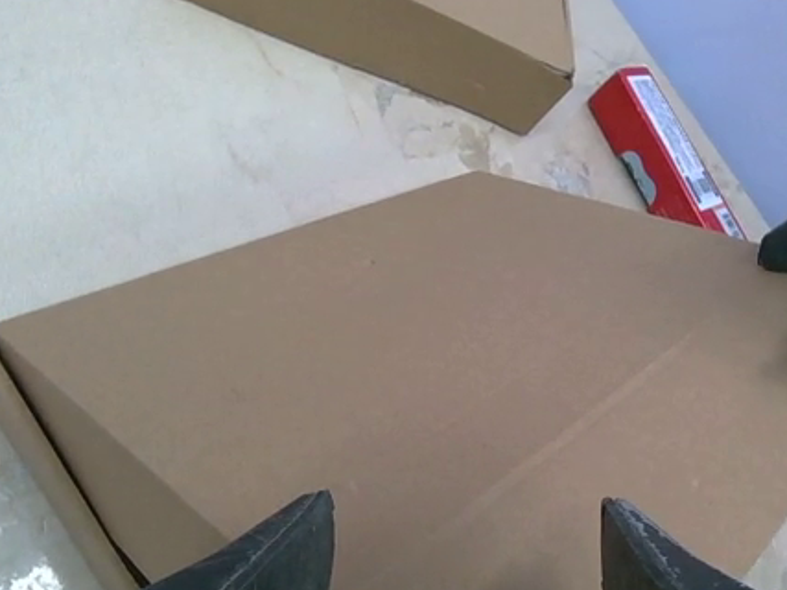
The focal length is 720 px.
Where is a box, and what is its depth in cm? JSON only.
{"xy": [633, 113], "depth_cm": 56.1}
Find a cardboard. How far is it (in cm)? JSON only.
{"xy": [478, 356], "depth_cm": 24.1}
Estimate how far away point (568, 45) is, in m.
0.49
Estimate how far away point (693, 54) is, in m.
0.70
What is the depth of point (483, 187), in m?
0.38
